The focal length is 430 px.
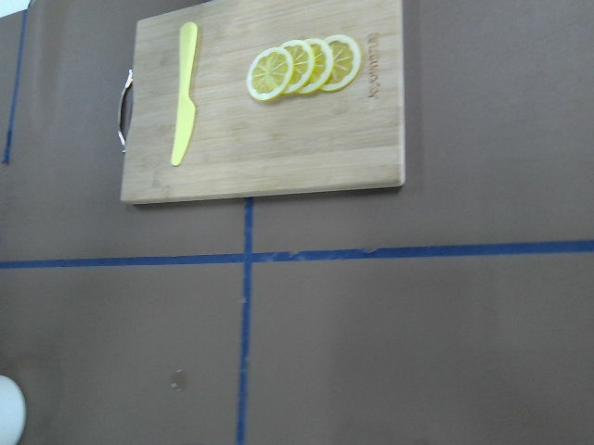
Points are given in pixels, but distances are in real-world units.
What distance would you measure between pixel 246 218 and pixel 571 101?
32.7 cm

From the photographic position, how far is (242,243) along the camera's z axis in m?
0.47

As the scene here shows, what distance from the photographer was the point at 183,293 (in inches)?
19.02

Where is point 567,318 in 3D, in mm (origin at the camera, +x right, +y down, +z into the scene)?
(222, 80, 352)

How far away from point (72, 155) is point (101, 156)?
5.2 centimetres

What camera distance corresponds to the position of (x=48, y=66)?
62.5cm

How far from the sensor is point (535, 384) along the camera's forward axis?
35.3 centimetres

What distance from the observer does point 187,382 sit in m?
0.46

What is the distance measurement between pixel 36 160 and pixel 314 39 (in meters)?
0.43

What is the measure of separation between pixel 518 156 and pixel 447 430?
0.25 metres

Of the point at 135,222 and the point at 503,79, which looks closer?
the point at 503,79

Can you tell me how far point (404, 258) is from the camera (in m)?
0.41

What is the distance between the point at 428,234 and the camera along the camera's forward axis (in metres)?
0.40

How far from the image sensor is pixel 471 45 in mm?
413

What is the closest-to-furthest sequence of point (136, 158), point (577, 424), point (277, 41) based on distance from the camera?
point (577, 424)
point (277, 41)
point (136, 158)

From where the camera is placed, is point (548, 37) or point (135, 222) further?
point (135, 222)

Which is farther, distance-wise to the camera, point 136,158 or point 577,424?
point 136,158

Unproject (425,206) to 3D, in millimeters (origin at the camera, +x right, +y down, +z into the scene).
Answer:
(120, -14, 405)

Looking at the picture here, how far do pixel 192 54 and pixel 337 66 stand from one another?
0.18m

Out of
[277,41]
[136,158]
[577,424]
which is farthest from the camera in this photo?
[136,158]

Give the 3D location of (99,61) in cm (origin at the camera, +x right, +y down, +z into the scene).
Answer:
(-27.3, -22.0, 58.9)

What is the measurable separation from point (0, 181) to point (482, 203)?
0.64 meters

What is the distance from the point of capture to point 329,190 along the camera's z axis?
1.419ft
